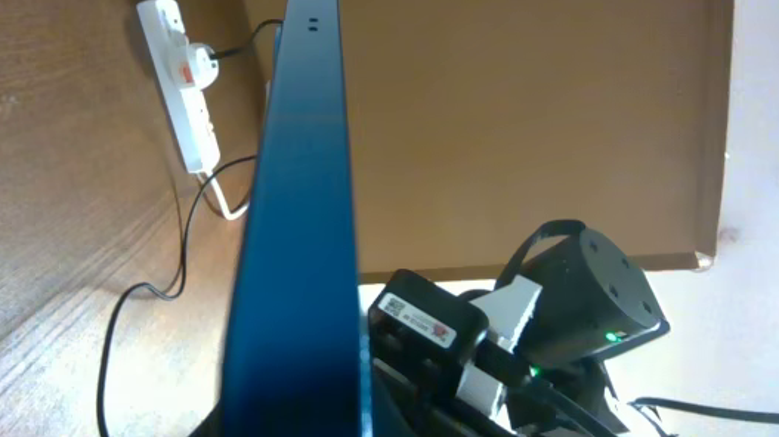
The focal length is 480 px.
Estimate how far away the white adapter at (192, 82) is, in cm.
55.7
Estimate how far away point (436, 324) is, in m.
0.182
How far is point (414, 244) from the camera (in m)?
0.983
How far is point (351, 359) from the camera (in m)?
0.061
